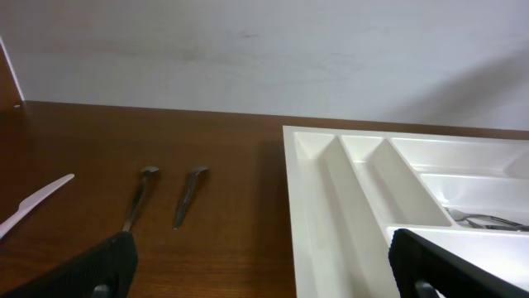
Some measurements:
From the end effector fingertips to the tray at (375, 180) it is 0.379 m.
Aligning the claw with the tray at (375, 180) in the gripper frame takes 0.176 m to the right and 0.162 m down.
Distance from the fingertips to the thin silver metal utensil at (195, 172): 0.338 m.
